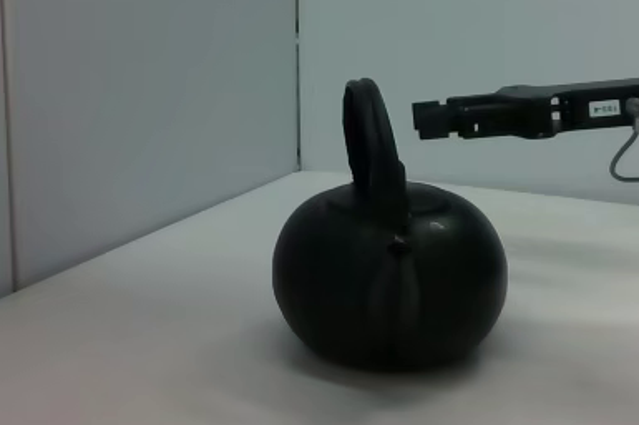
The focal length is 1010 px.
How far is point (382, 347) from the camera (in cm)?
52.8
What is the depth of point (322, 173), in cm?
101.3
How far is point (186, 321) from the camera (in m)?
0.628
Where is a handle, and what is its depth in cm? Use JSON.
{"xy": [379, 173], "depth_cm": 52.8}
